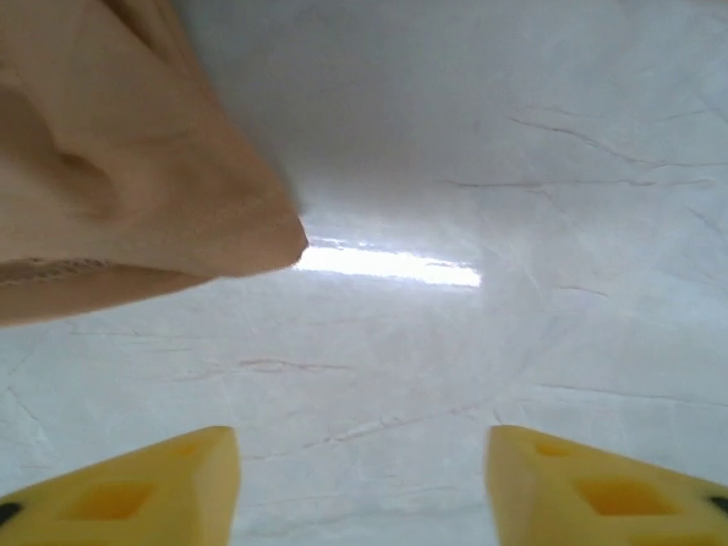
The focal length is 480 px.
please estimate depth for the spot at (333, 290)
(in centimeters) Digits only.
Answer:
13.3
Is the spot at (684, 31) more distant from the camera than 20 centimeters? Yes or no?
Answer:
no
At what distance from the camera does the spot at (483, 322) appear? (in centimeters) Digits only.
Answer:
14.8
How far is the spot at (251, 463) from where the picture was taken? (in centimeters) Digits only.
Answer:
16.1
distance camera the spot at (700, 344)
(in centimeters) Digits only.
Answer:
16.9
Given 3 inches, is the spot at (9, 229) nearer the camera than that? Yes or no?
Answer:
no
